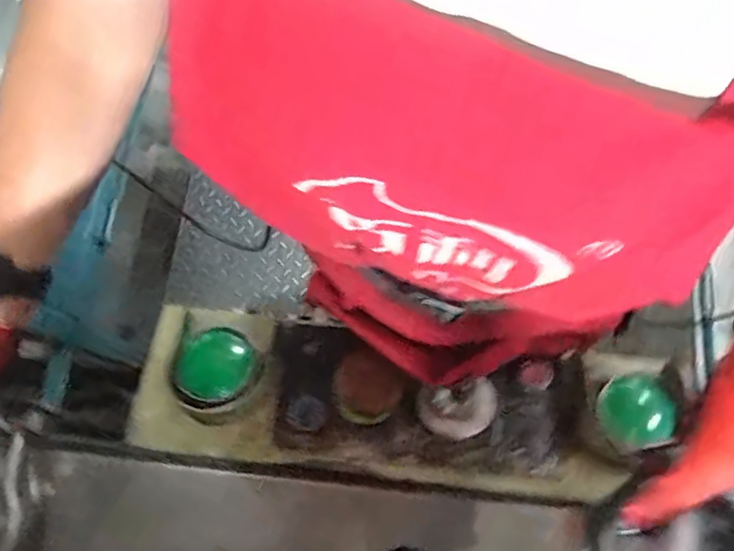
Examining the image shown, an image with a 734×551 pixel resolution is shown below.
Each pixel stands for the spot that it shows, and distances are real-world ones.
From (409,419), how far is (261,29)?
383 mm

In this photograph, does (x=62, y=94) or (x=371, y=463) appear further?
(x=371, y=463)

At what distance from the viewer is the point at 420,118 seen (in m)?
0.238

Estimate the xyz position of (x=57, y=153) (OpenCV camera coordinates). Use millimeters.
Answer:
(-201, -79, 393)

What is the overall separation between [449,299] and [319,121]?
17.2 cm

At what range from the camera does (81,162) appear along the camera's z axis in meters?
0.402

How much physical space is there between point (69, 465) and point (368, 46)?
45.8 centimetres

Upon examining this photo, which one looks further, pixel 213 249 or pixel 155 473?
pixel 213 249

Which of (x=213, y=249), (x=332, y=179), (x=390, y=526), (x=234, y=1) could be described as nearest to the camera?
(x=234, y=1)

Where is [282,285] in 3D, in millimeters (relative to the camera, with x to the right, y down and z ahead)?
(-188, 22, 1350)

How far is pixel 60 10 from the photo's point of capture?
0.356 meters

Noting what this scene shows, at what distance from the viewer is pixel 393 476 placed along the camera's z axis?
518 mm

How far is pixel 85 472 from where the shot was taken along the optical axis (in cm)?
51.6

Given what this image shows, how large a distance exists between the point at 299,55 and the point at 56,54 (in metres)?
0.220

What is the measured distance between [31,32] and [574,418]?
0.508m

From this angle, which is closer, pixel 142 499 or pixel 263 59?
pixel 263 59

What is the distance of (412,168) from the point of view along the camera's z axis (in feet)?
0.828

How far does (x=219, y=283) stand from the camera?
52.65 inches

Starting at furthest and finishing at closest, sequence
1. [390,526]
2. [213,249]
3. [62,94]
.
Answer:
[213,249]
[390,526]
[62,94]

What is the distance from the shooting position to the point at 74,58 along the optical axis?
372 mm

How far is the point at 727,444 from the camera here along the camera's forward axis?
28.4 cm

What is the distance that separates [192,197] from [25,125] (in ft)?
3.289

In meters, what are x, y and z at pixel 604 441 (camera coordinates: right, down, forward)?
(0.206, 0.144, 0.525)
